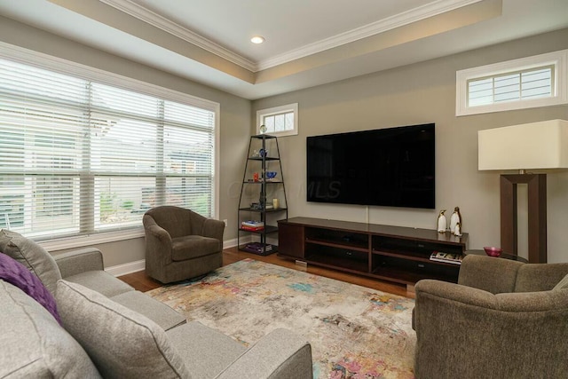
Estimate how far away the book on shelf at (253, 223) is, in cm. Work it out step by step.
Edge pixels: (241, 222), (263, 225)
Physical span ≈ 36.5 cm
Span in pixels = √((263 - 241)² + (225 - 222)²) = 22 px
Focal length ≈ 280 px
Depth = focal length · physical span / span in pixels = 280 · 36.5 / 22 = 464.5 cm
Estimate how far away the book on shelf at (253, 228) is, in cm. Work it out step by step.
Edge pixels: (240, 227), (264, 227)
Physical span ≈ 37.7 cm
Span in pixels = 264 - 240 = 24 px
Depth = focal length · physical span / span in pixels = 280 · 37.7 / 24 = 439.8 cm
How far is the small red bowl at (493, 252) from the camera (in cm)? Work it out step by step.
Edge pixels: (483, 250), (502, 252)
Physical span ≈ 15.6 cm
Span in pixels = √((502 - 483)² + (252 - 250)²) = 19 px
Depth = focal length · physical span / span in pixels = 280 · 15.6 / 19 = 229.9 cm
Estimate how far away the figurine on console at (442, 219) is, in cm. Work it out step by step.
Edge pixels: (442, 209), (441, 233)
Physical span ≈ 26.8 cm
Span in pixels = √((442 - 441)² + (233 - 209)²) = 24 px
Depth = focal length · physical span / span in pixels = 280 · 26.8 / 24 = 312.7 cm
